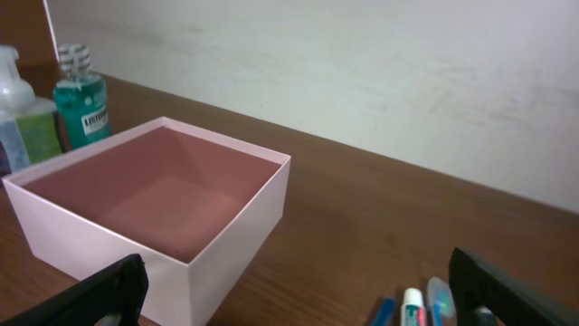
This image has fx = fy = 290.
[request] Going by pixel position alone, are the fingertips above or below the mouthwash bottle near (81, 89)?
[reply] Below
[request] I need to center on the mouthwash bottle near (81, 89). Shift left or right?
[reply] Left
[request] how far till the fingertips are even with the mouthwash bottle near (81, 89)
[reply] 0.282 metres
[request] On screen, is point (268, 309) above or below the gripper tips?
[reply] Below
